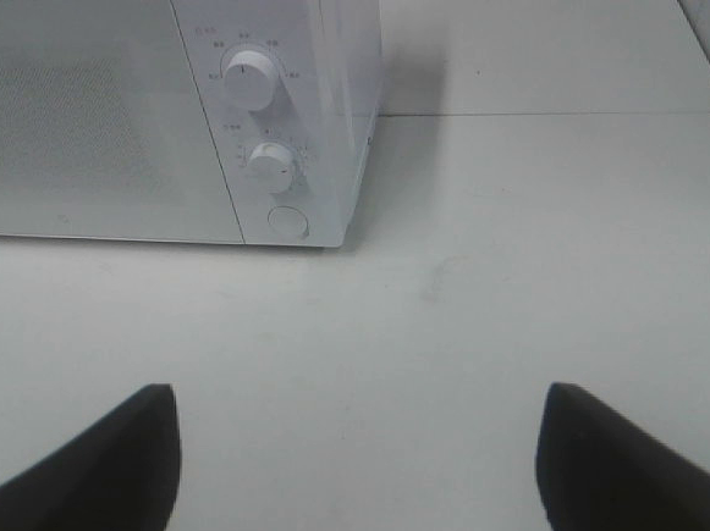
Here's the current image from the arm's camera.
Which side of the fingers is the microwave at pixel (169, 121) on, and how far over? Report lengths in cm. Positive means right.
-13.8
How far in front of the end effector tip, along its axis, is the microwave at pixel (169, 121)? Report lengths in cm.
38.9
